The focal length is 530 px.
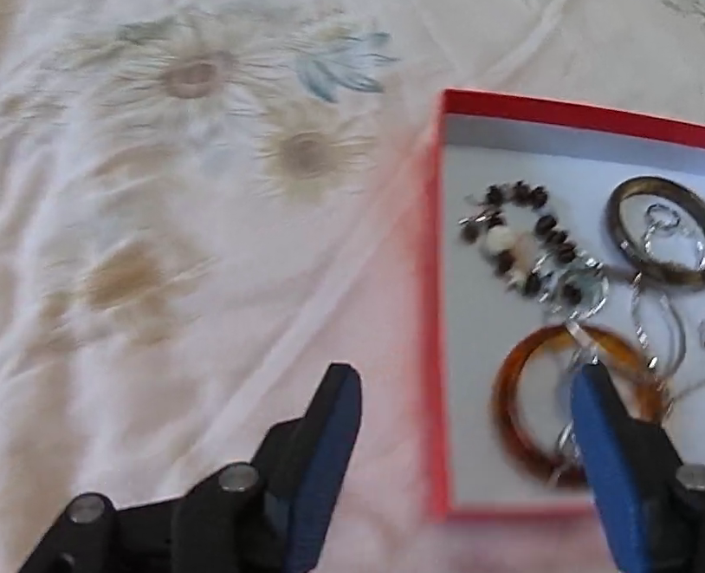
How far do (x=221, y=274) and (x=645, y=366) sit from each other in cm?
20.3

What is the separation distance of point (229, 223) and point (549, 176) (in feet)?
0.571

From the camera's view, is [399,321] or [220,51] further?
[220,51]

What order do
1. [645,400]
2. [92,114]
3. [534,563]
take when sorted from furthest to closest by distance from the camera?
[92,114] > [645,400] > [534,563]

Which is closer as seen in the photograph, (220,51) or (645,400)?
(645,400)

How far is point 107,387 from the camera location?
0.221m

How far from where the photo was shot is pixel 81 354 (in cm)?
22.7

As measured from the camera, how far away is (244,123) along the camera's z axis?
29.4 centimetres

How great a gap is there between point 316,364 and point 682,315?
0.182 m

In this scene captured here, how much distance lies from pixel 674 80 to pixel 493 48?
0.460 ft

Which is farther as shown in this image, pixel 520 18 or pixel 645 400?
pixel 520 18

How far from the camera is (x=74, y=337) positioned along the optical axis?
23.1 centimetres

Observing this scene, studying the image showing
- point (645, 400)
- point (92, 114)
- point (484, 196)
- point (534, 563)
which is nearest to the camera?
point (534, 563)

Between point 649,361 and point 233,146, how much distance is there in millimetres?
244

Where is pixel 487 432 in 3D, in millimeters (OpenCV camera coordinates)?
(53, 60, 207)

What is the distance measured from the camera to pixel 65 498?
0.195 m

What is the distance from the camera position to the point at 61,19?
14.92 inches

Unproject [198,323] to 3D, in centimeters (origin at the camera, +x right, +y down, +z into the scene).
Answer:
(-7.1, 1.8, 23.6)

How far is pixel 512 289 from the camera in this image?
0.791ft

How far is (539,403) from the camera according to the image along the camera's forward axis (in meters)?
0.211

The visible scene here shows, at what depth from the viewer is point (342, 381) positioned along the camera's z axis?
0.385 feet

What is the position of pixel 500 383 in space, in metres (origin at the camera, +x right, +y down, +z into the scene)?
(0.060, 0.041, 0.214)

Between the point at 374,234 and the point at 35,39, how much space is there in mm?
361
